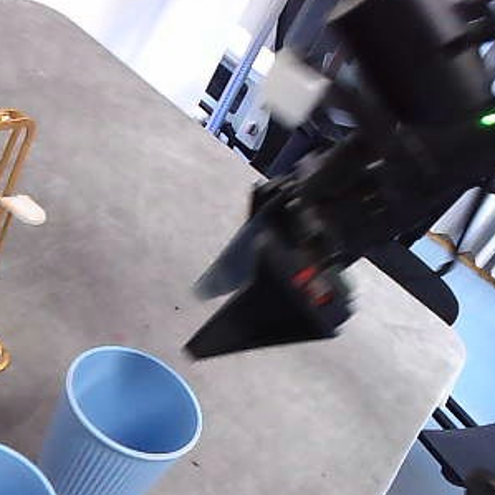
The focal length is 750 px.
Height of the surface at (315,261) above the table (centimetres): 23.2
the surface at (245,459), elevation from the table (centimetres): 0.0
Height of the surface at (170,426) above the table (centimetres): 8.6
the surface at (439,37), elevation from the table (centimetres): 34.5
